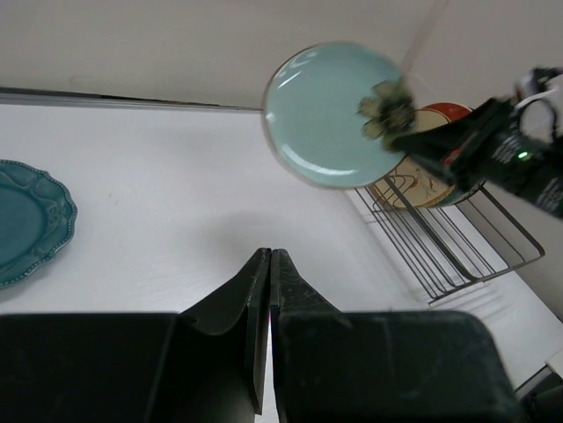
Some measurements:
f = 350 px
Relative to the gripper, how far over to the left or right is the scalloped teal plate at 38,207?
(A) 30.8 centimeters left
(B) 30.8 centimeters right
(A) 30.8 centimeters left
What is the depth value of the scalloped teal plate at 38,207?
(A) 43.6 centimeters
(B) 20.4 centimeters
(C) 29.8 centimeters
(A) 43.6 centimeters
